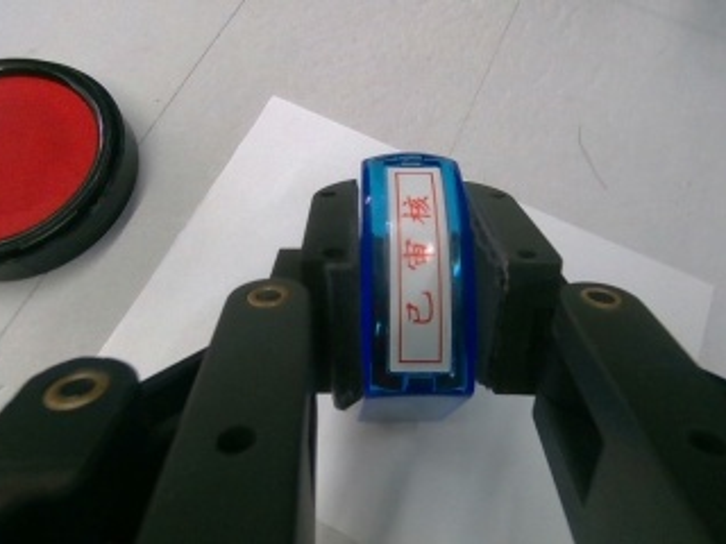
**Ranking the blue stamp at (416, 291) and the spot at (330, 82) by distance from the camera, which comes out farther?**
The spot at (330, 82)

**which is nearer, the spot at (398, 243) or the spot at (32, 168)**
The spot at (398, 243)

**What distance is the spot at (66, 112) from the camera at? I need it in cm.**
About 14.6cm

